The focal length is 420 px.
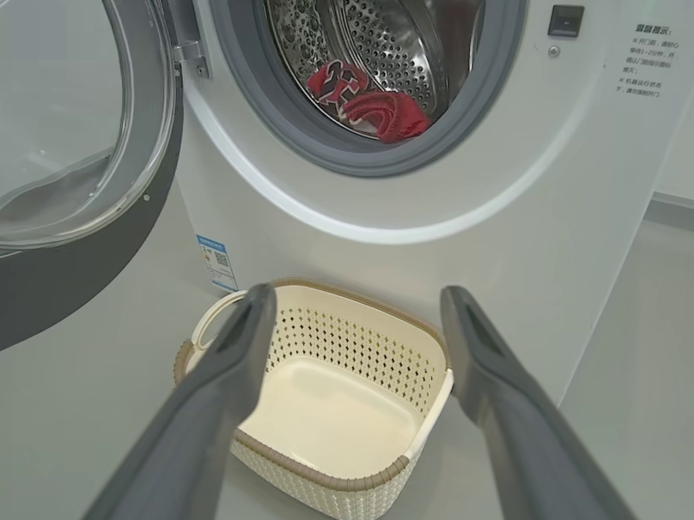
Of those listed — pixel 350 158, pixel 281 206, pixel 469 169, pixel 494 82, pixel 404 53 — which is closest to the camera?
pixel 494 82

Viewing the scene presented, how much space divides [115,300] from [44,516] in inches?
14.19

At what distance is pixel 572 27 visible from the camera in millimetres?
296

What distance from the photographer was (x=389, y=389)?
1.829 ft

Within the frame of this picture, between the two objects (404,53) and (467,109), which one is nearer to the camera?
(467,109)

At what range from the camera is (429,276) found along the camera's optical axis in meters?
0.47

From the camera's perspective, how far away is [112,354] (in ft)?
2.10

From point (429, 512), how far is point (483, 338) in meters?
0.45

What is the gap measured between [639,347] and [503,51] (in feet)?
1.73

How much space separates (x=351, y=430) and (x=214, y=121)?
418 millimetres

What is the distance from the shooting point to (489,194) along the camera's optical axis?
1.310ft

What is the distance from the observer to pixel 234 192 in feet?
1.82

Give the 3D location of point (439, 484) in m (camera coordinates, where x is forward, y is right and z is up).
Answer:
(0.476, 0.103, -0.251)

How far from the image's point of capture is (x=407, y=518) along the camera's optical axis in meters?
0.45

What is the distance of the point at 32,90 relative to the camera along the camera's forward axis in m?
0.36

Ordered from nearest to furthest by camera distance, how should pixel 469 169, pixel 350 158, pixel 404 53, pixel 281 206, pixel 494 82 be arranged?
pixel 494 82 → pixel 469 169 → pixel 350 158 → pixel 281 206 → pixel 404 53

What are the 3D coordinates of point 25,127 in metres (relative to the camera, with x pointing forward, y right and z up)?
(0.361, -0.283, 0.117)

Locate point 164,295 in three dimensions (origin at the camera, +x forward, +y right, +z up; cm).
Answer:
(74.1, -32.0, -6.2)

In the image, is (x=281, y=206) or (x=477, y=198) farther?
(x=281, y=206)

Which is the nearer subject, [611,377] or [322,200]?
[322,200]

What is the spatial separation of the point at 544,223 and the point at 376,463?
1.062 feet

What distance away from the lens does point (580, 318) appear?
410 millimetres

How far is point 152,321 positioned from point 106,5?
0.47 m
